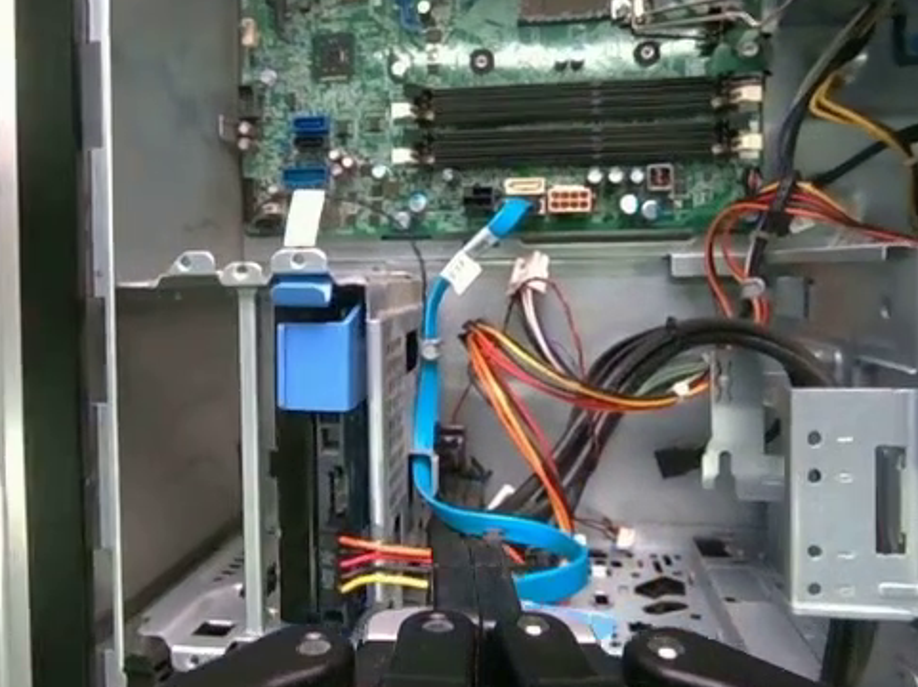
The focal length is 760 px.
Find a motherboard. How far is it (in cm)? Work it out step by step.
Position in the image: (500, 6)
Endpoints: (241, 26), (762, 26)
Size in the image = 762 - 241 = 521 px
Actual size ≈ 24.5 cm
Distance = focal length · actual size / size in the image = 760 · 24.5 / 521 = 35.7 cm
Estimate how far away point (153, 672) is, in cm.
22.6
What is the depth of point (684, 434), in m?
0.362
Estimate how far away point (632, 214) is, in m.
0.349
